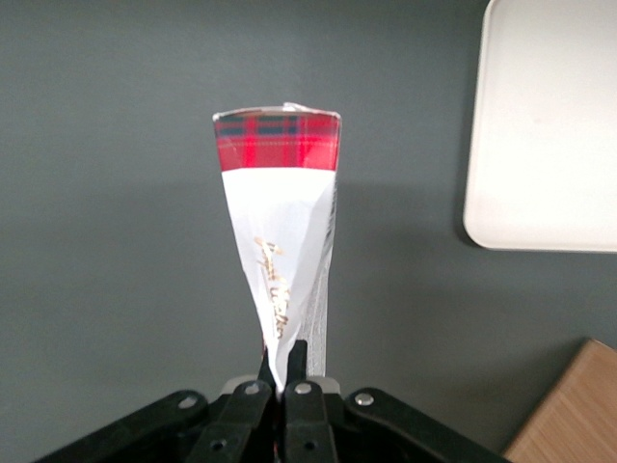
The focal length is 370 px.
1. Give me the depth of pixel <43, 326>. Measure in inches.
~18.4 in.
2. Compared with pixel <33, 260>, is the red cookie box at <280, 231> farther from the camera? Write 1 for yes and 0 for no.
0
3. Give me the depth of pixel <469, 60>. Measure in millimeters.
~380 mm.
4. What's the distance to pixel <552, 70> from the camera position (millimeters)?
~378 mm.
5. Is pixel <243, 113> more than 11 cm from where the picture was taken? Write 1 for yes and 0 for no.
1
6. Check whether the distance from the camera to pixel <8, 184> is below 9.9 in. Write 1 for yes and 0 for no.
0
